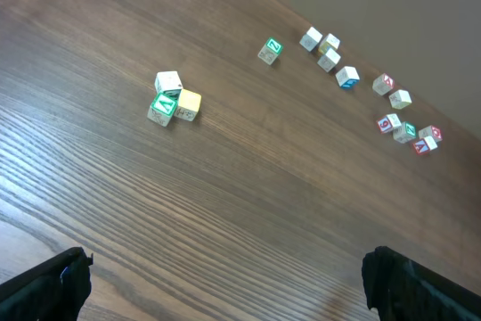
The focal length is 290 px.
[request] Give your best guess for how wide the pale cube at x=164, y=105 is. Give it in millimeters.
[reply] The pale cube at x=164, y=105 is roughly 32 millimetres across.
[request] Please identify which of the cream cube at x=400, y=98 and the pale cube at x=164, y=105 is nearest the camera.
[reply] Out of the cream cube at x=400, y=98 and the pale cube at x=164, y=105, closest to the camera is the pale cube.
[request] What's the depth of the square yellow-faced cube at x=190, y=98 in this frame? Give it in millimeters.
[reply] Measured from the camera, the square yellow-faced cube at x=190, y=98 is 413 millimetres away.
